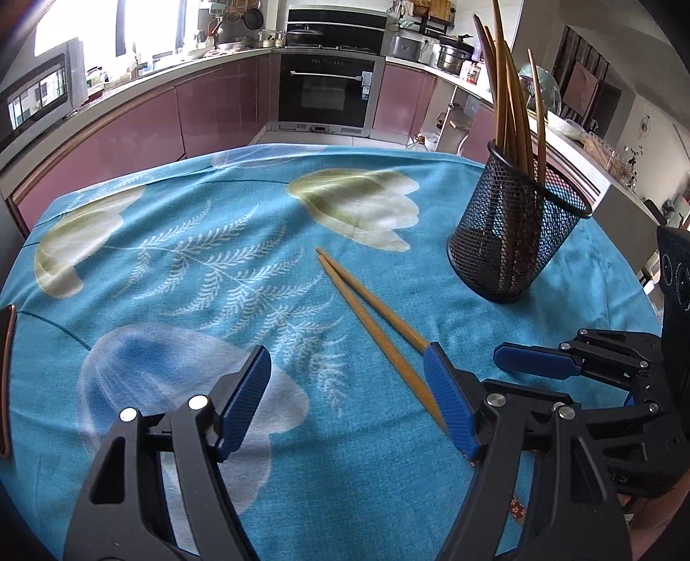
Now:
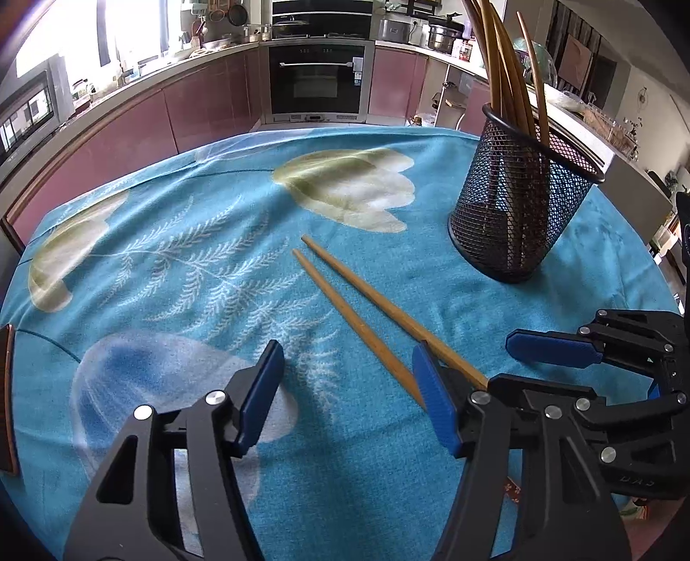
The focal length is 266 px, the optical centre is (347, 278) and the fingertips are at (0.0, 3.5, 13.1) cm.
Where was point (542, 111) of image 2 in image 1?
[541, 148]
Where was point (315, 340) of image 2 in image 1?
[325, 343]
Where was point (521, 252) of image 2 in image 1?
[512, 275]
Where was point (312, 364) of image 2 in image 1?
[323, 364]
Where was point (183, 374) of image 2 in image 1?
[200, 367]
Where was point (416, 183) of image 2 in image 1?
[420, 206]
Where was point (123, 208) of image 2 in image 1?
[139, 204]
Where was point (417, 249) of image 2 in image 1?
[419, 268]
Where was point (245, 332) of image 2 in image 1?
[261, 332]
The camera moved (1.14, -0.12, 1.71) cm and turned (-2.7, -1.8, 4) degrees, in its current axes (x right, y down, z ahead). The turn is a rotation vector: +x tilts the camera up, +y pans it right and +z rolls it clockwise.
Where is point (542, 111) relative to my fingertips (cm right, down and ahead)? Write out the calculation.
In image 1: (541, 148)
Lens distortion: too large to triangulate
Depth by eye ≈ 12.5 cm
Right of the camera ≈ 14.3 cm
Down from the camera ≈ -12.2 cm
Offset = (right, down, depth) − fingertips = (14.3, -12.2, 12.5) − (0.0, 3.5, 13.1) = (14.3, -15.7, -0.6) cm
Between the fingers? no
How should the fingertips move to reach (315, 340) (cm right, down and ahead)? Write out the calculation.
In image 1: (325, 343)
Lens distortion: small
With the camera's turn undone = (325, 343) rotated by (2.7, 1.8, -4) degrees = (338, 331)
Parallax in x = 338 − 315 = 23 px
Pixels from centre = 338 − 347 = -9 px
Depth = (focal length × move right − pixels from centre × move ahead) ÷ parallax = (266 × 1.14 − (-9) × 1.71) ÷ 23 = (303.24 − (-15.39)) ÷ 23 = 318.63 ÷ 23 = 13.9 cm
Right of the camera = (x − centre x) × depth ÷ focal length = (315 − 347) × 13.9 ÷ 266 = -1.7 cm
Down from the camera = (y − centre y) × depth ÷ focal length = (340 − 278) × 13.9 ÷ 266 = 3.2 cm
Offset = (right, down, depth) − fingertips = (-1.7, 3.2, 13.9) − (0.0, 3.5, 13.1) = (-1.7, -0.3, 0.8) cm
Between the fingers? maybe
